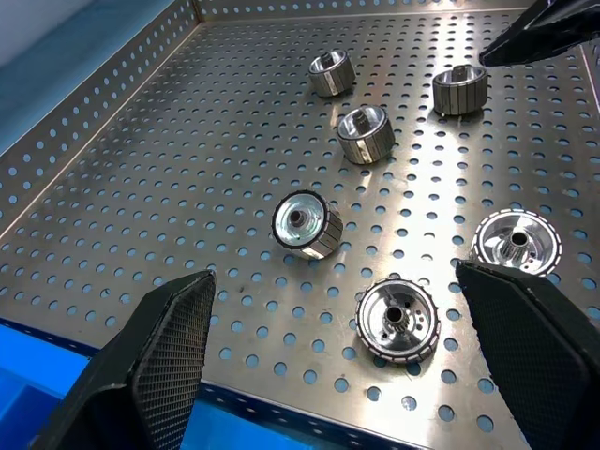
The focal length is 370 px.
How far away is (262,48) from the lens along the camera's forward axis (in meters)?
0.46

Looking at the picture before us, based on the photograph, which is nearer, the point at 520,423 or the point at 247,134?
the point at 520,423

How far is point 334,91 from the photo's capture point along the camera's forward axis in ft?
1.18

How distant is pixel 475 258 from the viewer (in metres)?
0.22

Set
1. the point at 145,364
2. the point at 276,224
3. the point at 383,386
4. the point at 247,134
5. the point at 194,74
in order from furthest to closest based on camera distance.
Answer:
the point at 194,74 > the point at 247,134 > the point at 276,224 > the point at 383,386 > the point at 145,364

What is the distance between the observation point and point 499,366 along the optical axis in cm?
8.4

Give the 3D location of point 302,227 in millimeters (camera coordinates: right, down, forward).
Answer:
(2, -2, 245)

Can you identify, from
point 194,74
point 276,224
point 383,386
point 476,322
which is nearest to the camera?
point 476,322

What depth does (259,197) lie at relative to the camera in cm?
30.7

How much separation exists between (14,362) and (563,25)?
0.970ft

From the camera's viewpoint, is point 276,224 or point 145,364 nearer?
point 145,364

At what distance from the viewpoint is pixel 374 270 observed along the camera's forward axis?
0.24 meters

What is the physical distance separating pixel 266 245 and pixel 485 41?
313 mm

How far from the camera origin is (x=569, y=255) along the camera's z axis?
0.22m

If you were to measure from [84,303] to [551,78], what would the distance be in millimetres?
435

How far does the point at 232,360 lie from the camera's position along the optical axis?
0.23 metres

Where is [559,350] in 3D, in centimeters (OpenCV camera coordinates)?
(4.6, 2.1, 6.4)

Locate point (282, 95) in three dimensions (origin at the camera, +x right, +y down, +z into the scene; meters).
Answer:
(-0.017, -0.144, 0.392)

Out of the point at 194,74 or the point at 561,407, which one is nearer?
the point at 561,407

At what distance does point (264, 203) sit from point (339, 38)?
26.3 centimetres

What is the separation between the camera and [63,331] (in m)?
0.27

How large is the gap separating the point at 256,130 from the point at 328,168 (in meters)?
0.10

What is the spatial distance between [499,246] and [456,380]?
3.17 inches
